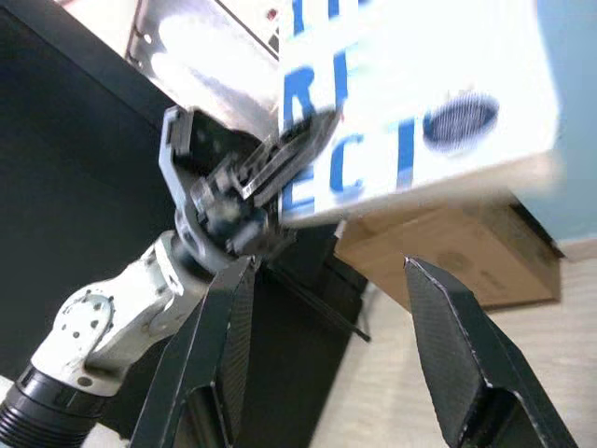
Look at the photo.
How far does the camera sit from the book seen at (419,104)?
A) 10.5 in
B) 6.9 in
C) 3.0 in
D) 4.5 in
B
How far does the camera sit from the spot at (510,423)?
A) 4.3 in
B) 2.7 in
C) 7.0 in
B
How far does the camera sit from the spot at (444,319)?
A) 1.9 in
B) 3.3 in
B
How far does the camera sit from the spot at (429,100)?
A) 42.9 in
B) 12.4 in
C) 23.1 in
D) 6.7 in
D
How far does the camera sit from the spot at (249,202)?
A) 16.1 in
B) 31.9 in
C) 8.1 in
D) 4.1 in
C
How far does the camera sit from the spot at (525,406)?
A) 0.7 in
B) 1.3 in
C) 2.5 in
C
